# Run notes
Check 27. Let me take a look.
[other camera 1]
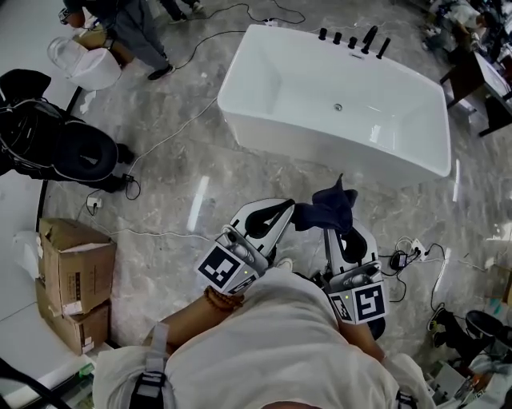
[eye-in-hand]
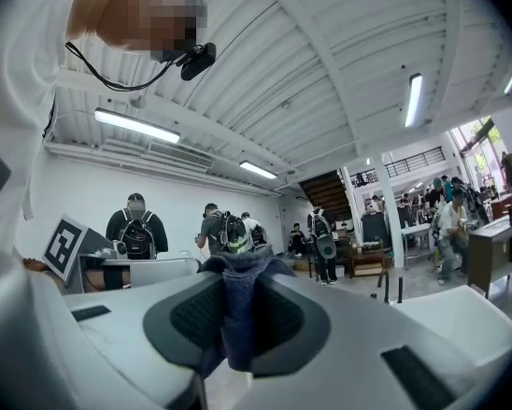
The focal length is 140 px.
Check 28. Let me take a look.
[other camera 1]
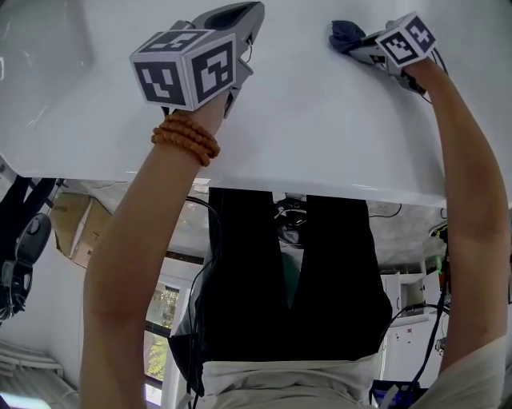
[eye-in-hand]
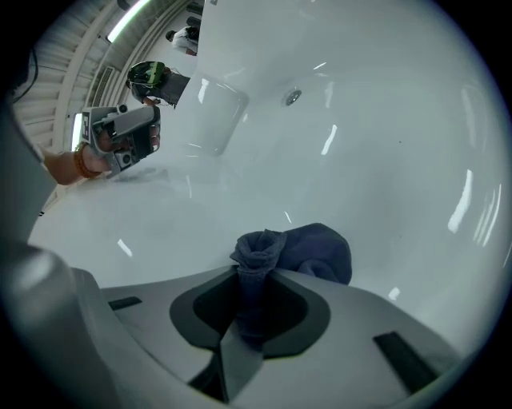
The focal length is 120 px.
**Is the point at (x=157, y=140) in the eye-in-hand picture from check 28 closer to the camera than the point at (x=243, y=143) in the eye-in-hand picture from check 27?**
Yep

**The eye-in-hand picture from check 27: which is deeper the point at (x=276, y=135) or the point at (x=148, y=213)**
The point at (x=276, y=135)

